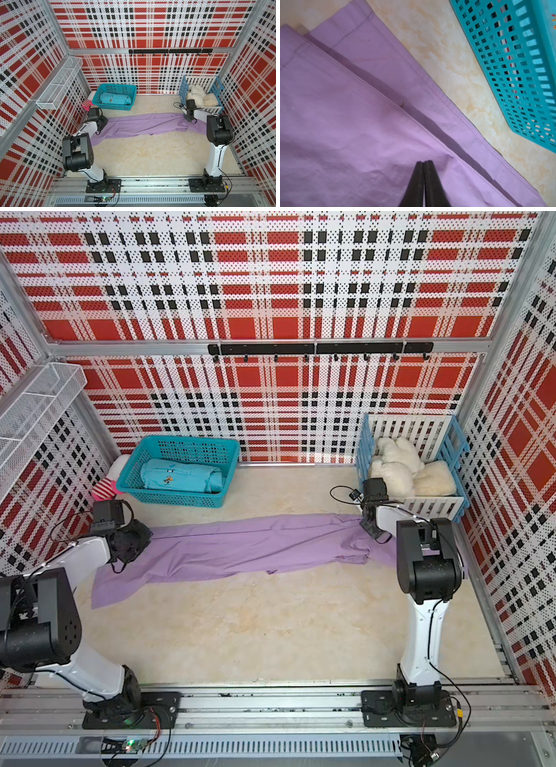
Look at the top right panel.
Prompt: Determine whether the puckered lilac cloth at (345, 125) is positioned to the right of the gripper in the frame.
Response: no

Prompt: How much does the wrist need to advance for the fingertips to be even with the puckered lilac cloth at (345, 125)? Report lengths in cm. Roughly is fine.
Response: 3 cm forward.

